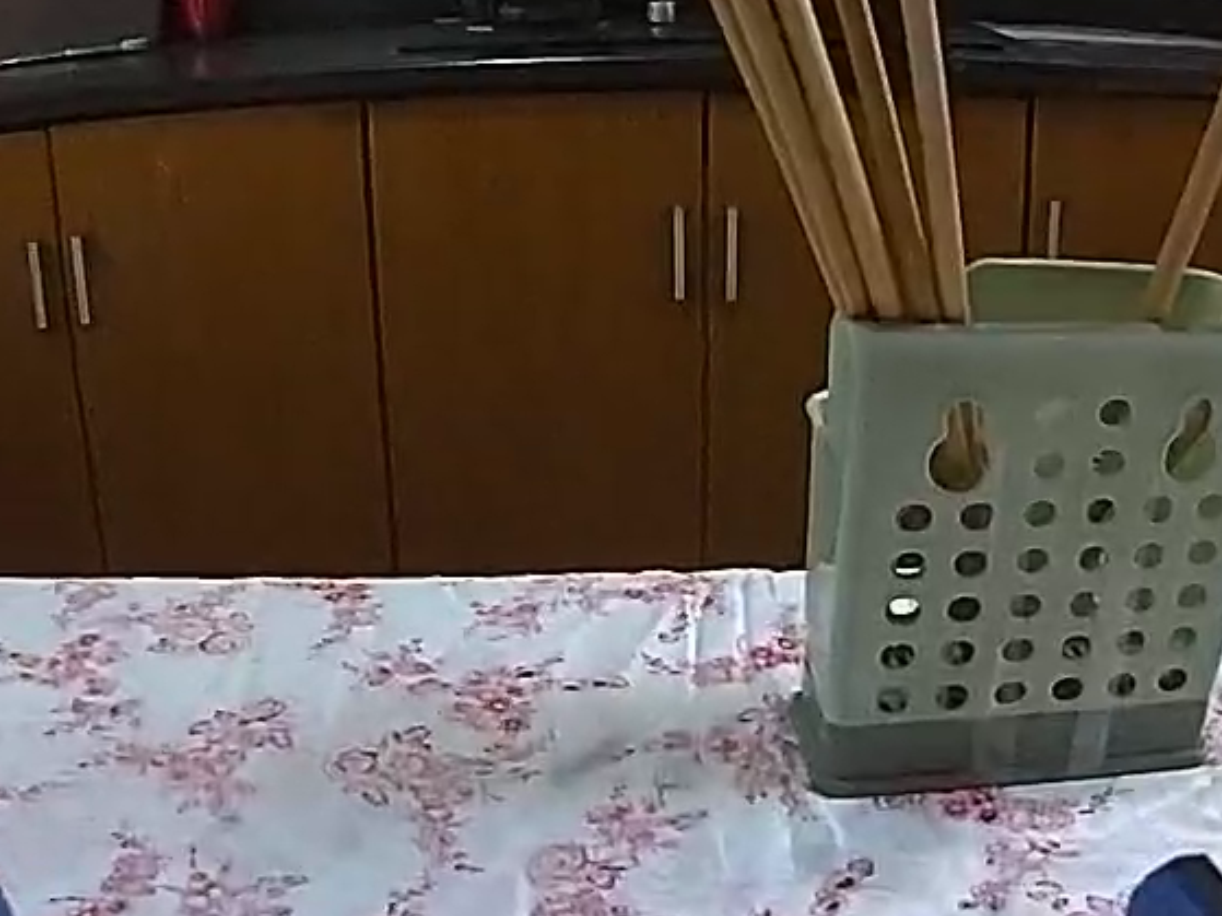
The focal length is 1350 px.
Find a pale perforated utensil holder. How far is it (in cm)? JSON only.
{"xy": [1039, 488], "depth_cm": 33.2}
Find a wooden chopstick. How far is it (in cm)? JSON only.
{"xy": [930, 84], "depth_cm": 26.7}
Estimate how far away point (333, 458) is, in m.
1.532
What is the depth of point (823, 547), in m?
0.363
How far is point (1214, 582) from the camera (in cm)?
34.8
